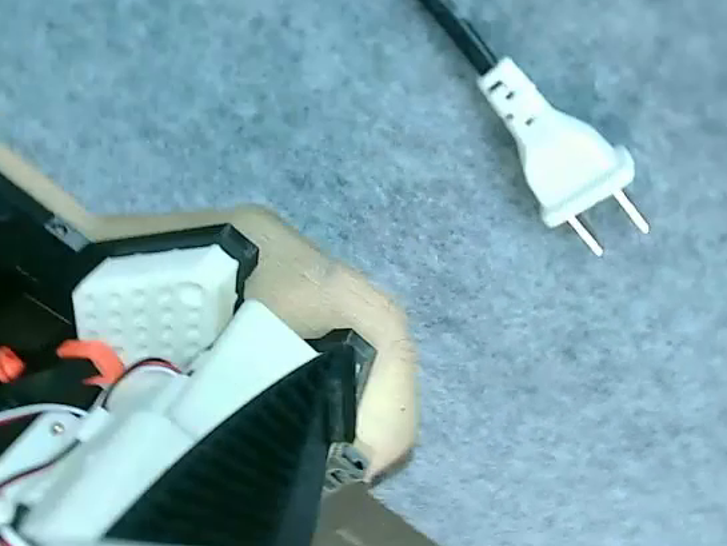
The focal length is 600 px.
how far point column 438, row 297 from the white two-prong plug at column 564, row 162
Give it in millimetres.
approximately 63 mm
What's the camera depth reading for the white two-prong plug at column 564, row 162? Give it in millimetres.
approximately 135 mm
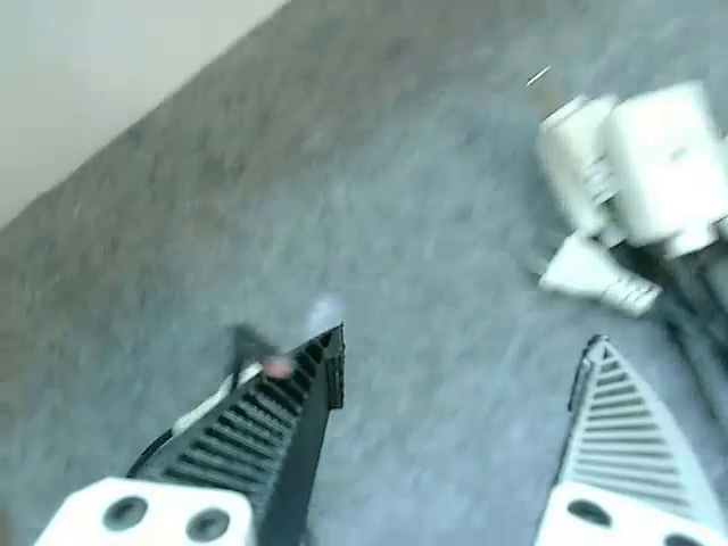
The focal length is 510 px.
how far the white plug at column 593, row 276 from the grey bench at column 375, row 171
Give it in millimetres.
approximately 120 mm
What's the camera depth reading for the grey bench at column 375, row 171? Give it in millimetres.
approximately 274 mm
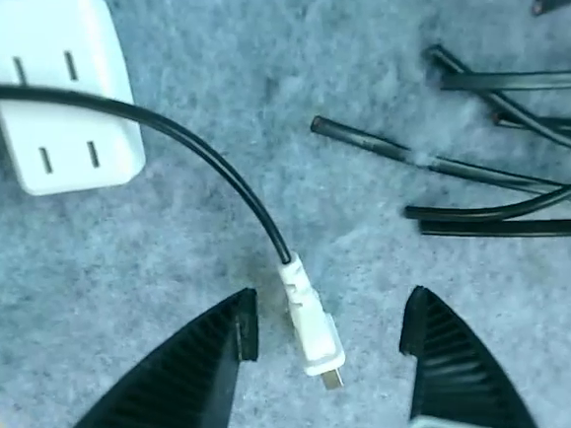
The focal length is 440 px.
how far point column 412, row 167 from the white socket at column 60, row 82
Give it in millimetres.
approximately 107 mm
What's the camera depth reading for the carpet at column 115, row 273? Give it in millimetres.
approximately 147 mm
